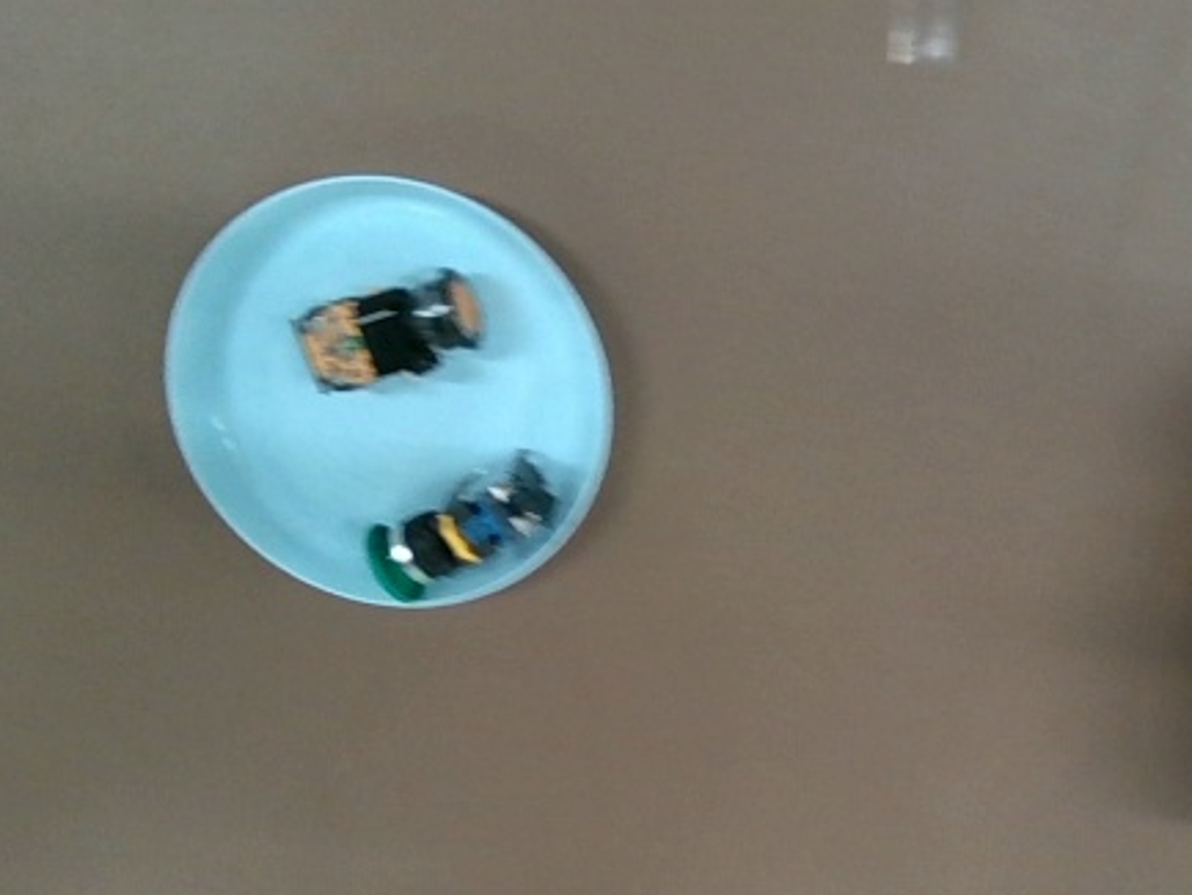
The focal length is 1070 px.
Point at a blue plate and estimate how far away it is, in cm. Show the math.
Position in the image: (301, 466)
Endpoints: (166, 391), (609, 391)
Size in the image = 609 - 166 = 443 px
Physical size ≈ 18.8 cm
Distance = focal length · physical size / size in the image = 1070 · 18.8 / 443 = 45.4 cm
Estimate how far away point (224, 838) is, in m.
0.54
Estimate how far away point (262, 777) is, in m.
0.53
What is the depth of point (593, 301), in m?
0.45
